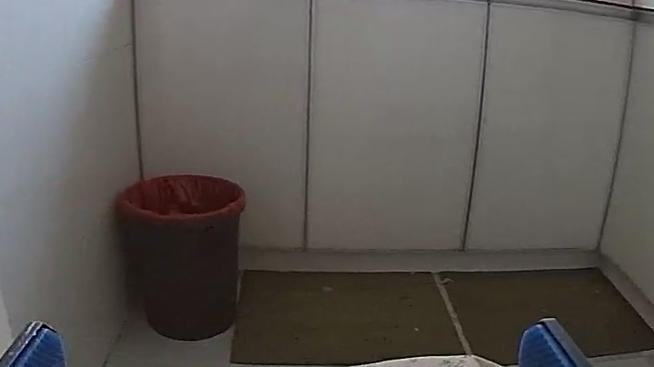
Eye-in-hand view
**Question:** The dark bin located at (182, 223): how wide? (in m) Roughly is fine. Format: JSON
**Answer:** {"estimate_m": 0.23}

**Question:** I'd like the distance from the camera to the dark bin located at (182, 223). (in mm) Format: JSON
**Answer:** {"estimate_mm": 1054}

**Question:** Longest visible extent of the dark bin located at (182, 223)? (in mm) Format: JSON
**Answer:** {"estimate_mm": 370}

